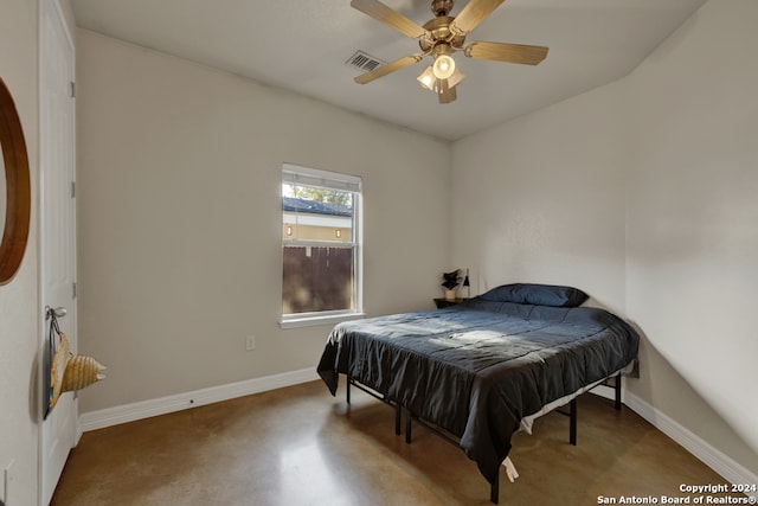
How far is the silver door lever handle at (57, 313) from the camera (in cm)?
161.9
